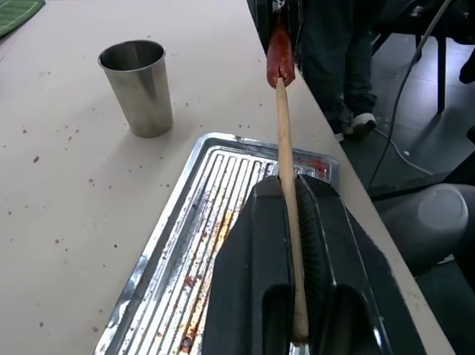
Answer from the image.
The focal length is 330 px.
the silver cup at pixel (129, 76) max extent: 0.094 m
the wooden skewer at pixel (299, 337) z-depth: 0.066 m
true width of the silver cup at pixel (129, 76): 0.048 m
